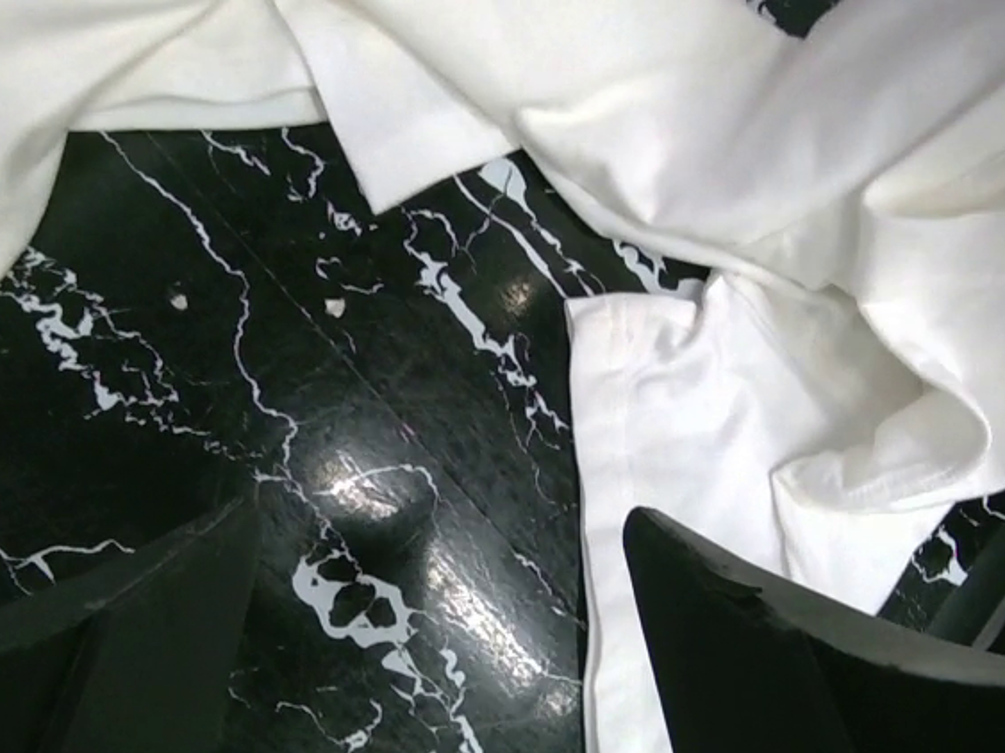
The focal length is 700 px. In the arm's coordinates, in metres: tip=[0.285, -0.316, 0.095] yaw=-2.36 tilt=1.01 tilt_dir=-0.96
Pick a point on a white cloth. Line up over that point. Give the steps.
White cloth: at (807, 414)
Where the gripper would land: (374, 522)
Gap right in the picture ≈ 0.174 m
Gap up in the picture ≈ 0.045 m
Picture right, in the arm's axes = (cos(yaw), sin(yaw)) = (cos(-2.36), sin(-2.36)) = (-0.710, -0.704)
Picture up, in the arm's axes = (-sin(yaw), cos(yaw)) = (0.704, -0.710)
Move = gap right * picture right + gap up * picture up = 0.174 * (-0.710, -0.704) + 0.045 * (0.704, -0.710) = (-0.092, -0.154) m
New position = tip + move = (0.285, -0.316) + (-0.092, -0.154) = (0.193, -0.470) m
Length of the move = sqrt((-0.092)^2 + (-0.154)^2) = 0.179 m
Lined up before the move (within 0.02 m)? 0.179 >= 0.02, so no
